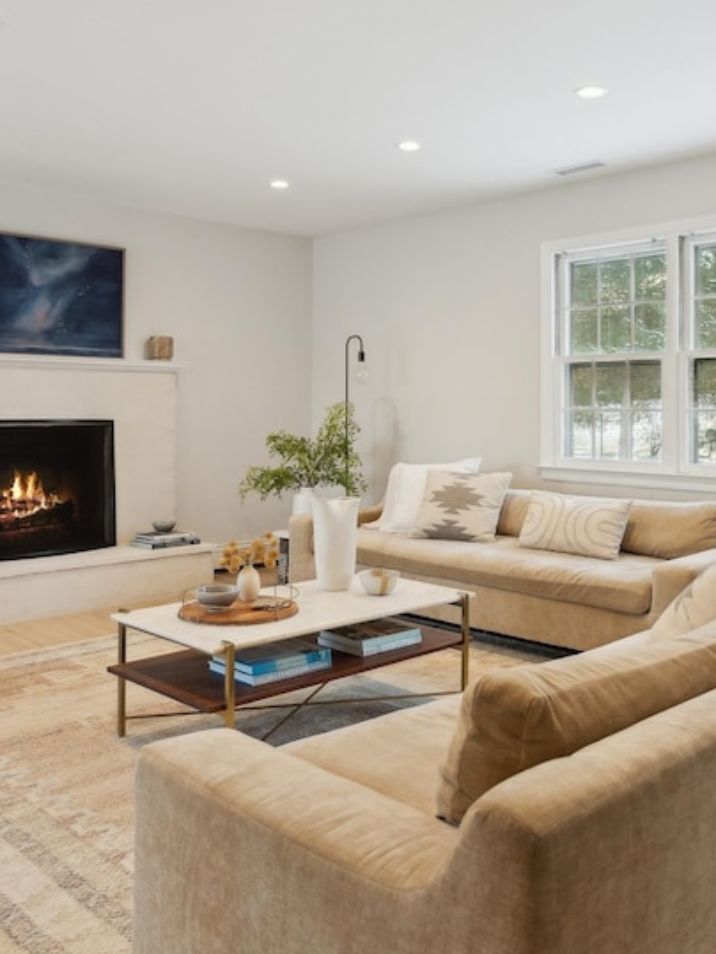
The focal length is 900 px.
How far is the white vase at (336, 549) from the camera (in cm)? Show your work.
Endpoints: (336, 496), (329, 591)
Physical span ≈ 39.1 cm
Apparent span = √((336 - 329)² + (591 - 496)²) = 95 px
Distance from the camera = focal length × physical span / apparent span = 900 × 39.1 / 95 = 370.4 cm
